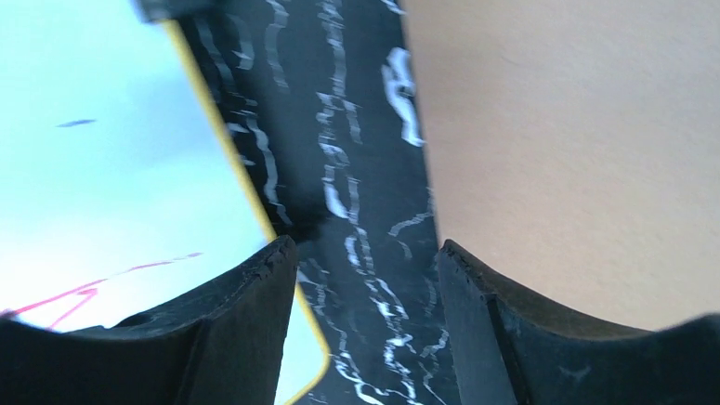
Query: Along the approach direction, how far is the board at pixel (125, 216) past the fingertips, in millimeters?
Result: around 35 millimeters
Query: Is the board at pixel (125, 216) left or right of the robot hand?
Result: left
